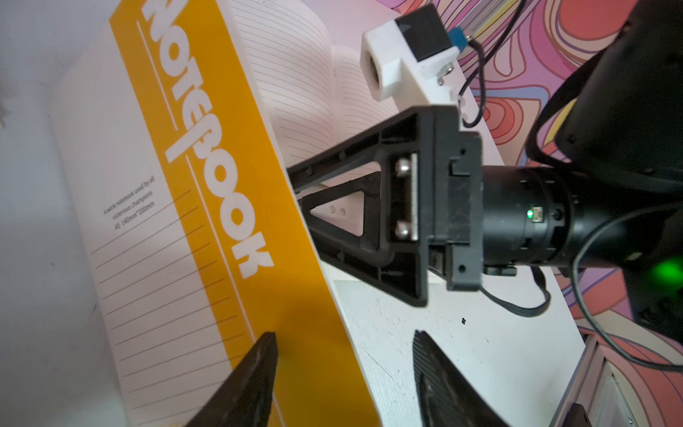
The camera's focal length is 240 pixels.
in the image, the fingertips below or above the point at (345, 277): below
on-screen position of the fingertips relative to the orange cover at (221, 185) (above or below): below
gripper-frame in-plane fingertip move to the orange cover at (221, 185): 51 millimeters left and 51 millimeters up
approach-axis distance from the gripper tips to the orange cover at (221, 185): 32 millimeters
